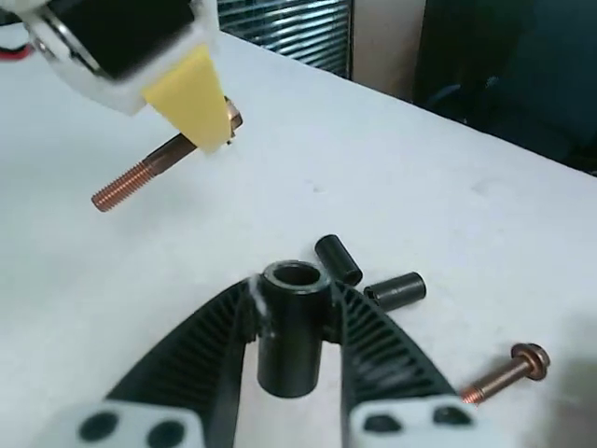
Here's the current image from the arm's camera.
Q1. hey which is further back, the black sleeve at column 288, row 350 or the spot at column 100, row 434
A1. black sleeve at column 288, row 350

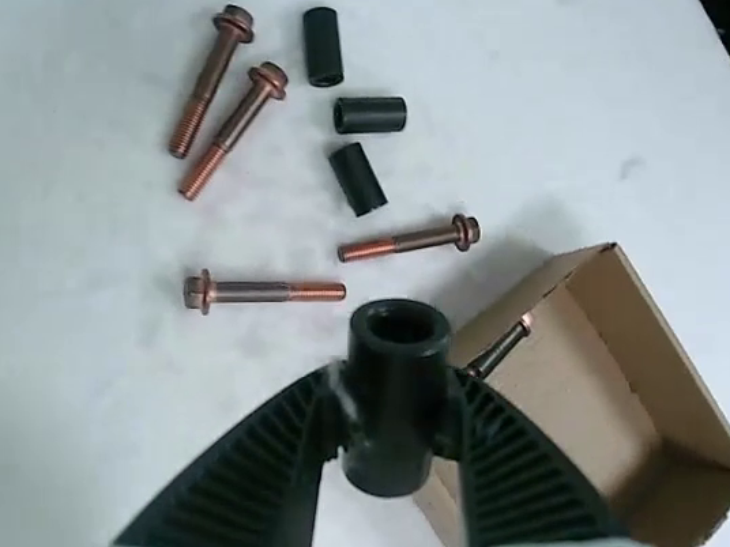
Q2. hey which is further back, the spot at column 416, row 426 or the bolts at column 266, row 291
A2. bolts at column 266, row 291

